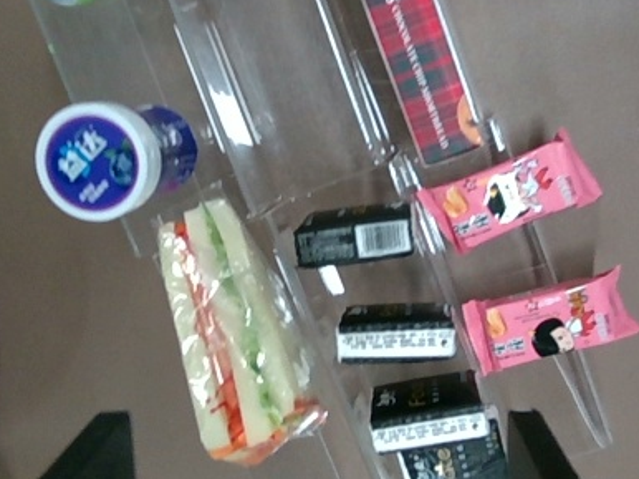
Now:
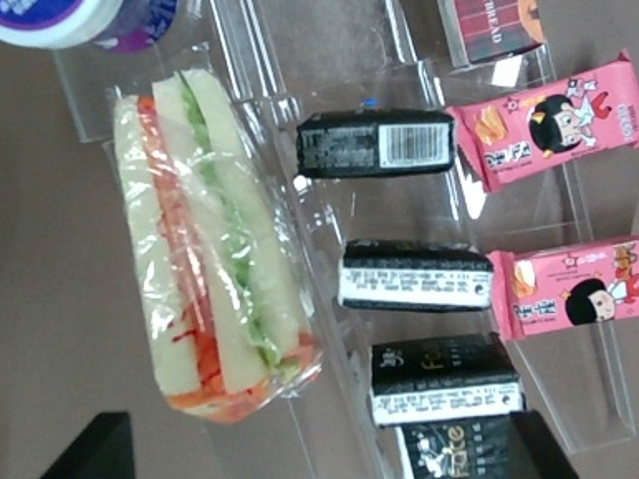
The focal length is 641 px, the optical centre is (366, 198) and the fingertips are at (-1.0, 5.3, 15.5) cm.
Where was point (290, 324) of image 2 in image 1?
[288, 395]
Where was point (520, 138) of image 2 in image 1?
[479, 210]
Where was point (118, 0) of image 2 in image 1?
[155, 179]
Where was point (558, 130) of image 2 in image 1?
[510, 201]
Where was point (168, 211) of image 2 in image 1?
[201, 315]
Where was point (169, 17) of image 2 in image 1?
[191, 166]
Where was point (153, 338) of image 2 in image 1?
[197, 412]
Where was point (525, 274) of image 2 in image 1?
[496, 318]
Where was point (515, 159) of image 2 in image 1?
[477, 228]
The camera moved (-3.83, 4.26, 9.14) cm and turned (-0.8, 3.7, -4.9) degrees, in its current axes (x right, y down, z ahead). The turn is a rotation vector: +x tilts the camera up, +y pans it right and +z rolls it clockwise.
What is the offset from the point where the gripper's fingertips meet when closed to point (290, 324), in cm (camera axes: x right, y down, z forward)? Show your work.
Same point in image 1: (288, 395)
Lens distortion: small
With the camera's turn undone = (288, 395) rotated by (0.8, -3.7, 4.9) degrees = (230, 378)
Disparity in x = 230 - 290 = -60 px
Pixels from centre = 230 - 366 = -136 px
Depth = (focal length * move right - pixels from centre * move ahead) / disparity = (641 * (-3.83) - (-136) * 9.14) / (-60) = (-2455.03 - (-1243.04)) / (-60) = -1211.99 / (-60) = 20.2 cm
Right of the camera = (x - centre x) * depth / focal length = (290 - 366) * 20.2 / 641 = -2.4 cm
Down from the camera = (y - centre y) * depth / focal length = (324 - 198) * 20.2 / 641 = 4.0 cm
From the fingertips = (right, down, depth) - fingertips = (-2.4, 4.0, 20.2) - (-1.0, 5.3, 15.5) = (-1.4, -1.3, 4.7) cm
Between the fingers? no
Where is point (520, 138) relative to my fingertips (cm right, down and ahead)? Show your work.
Same point in image 1: (479, 210)
Lens distortion: small
With the camera's turn undone = (479, 210) rotated by (0.8, -3.7, 4.9) degrees = (436, 209)
Disparity in x = 436 - 520 = -84 px
Pixels from centre = 436 - 366 = 70 px
Depth = (focal length * move right - pixels from centre * move ahead) / disparity = (641 * (-3.83) - 70 * 9.14) / (-84) = (-2455.03 - 639.8) / (-84) = -3094.83 / (-84) = 36.8 cm
Right of the camera = (x - centre x) * depth / focal length = (520 - 366) * 36.8 / 641 = 8.8 cm
Down from the camera = (y - centre y) * depth / focal length = (138 - 198) * 36.8 / 641 = -3.4 cm
From the fingertips = (right, down, depth) - fingertips = (8.8, -3.4, 36.8) - (-1.0, 5.3, 15.5) = (9.8, -8.7, 21.3) cm
Between the fingers? no
